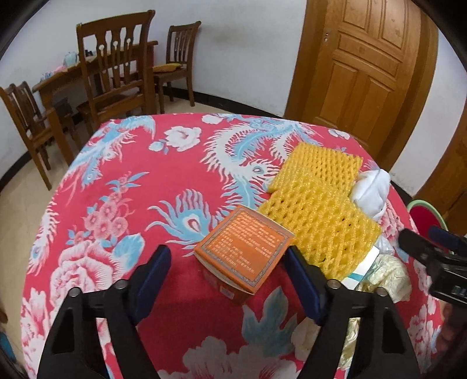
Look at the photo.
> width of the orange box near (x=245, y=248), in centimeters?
4.4 centimeters
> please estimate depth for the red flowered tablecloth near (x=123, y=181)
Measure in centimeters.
18.9 centimeters
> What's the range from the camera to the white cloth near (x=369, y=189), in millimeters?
129 millimeters
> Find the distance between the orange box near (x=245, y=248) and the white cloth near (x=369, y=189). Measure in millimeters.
128 millimeters
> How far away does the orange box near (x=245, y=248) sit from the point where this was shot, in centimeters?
10.4 centimeters
